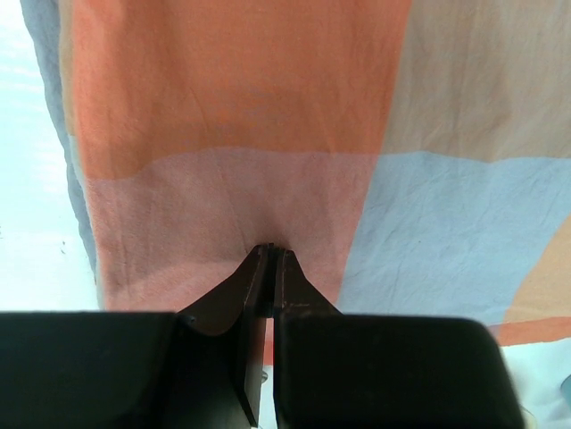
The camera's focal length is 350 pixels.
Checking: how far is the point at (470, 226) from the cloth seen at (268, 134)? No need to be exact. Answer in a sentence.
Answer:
The point at (470, 226) and the cloth seen at (268, 134) are 4in apart.
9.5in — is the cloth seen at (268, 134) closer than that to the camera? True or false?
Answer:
true
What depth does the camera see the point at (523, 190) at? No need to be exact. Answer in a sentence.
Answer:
Measured from the camera, the point at (523, 190) is 6in away.
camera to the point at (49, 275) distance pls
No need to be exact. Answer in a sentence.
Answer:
Seen from the camera, the point at (49, 275) lies at a depth of 6in.
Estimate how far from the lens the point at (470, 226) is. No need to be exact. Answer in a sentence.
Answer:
The estimated depth of the point at (470, 226) from the camera is 6in.
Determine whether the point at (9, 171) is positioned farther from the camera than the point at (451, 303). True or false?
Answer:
false
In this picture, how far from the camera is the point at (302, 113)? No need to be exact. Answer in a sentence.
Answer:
In camera coordinates, the point at (302, 113) has a depth of 5in.
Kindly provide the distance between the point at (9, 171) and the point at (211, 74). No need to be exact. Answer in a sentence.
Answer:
The point at (9, 171) and the point at (211, 74) are 3in apart.
